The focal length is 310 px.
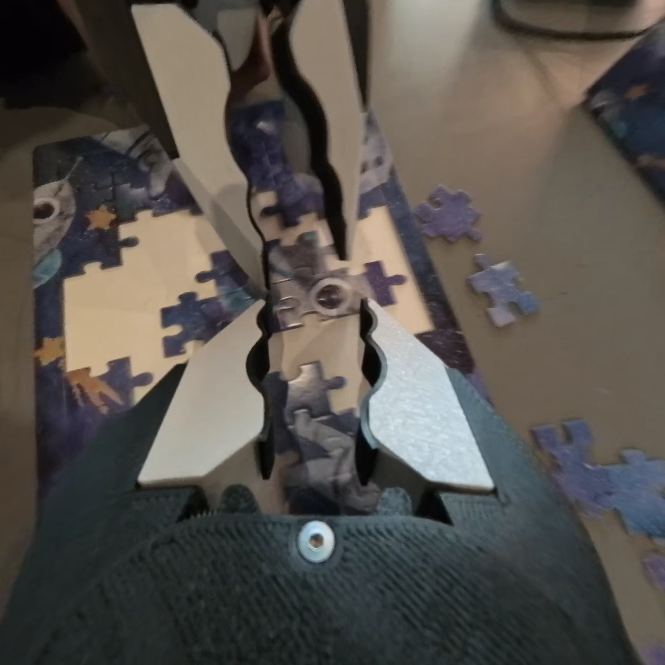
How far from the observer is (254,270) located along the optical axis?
14.2 cm

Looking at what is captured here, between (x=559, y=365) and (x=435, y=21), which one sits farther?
(x=435, y=21)

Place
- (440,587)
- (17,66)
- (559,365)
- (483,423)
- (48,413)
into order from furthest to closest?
(17,66) → (559,365) → (48,413) → (483,423) → (440,587)

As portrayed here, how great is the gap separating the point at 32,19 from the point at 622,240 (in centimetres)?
38.4

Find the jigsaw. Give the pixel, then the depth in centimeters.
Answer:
(109, 306), 16.0 centimeters

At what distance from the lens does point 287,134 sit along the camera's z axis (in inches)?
7.85

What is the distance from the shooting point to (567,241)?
0.617ft

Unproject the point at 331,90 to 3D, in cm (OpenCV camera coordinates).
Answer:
(-0.1, -9.8, 12.4)

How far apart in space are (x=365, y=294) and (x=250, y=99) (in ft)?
0.527

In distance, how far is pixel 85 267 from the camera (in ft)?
0.543

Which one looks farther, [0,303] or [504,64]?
[504,64]

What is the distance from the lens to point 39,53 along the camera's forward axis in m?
0.197

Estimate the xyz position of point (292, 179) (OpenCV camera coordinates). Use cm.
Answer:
(-2.6, -9.5, 19.0)

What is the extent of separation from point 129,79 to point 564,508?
0.528 feet

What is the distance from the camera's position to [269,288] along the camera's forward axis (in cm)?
16.8

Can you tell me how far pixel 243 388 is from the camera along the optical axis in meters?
0.083

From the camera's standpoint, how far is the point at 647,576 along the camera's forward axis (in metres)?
0.141

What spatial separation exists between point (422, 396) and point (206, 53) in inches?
5.15

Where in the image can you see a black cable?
[549,34]
